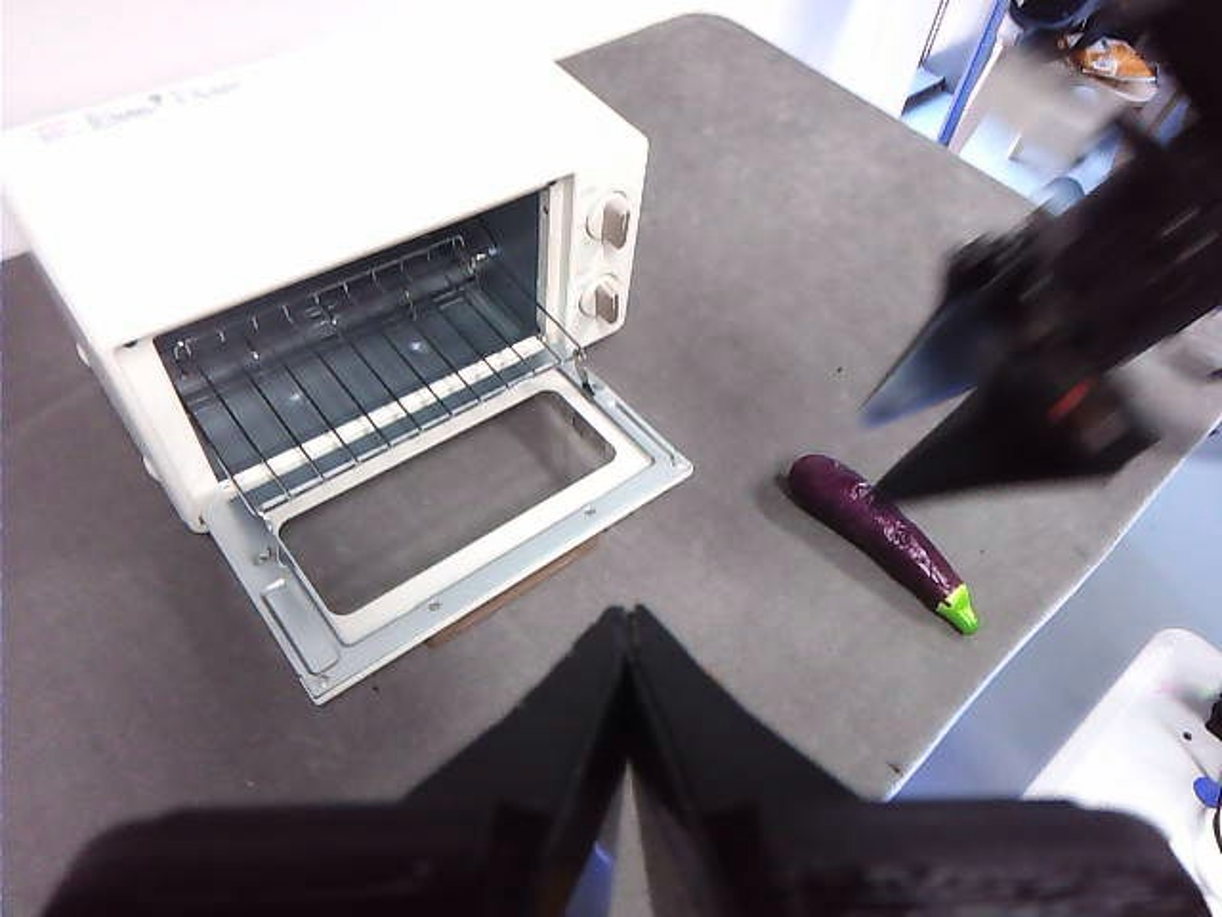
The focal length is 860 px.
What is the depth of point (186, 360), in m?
0.632
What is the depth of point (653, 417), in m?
0.707
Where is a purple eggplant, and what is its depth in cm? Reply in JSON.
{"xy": [883, 541], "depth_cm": 62.9}
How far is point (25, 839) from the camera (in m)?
0.480
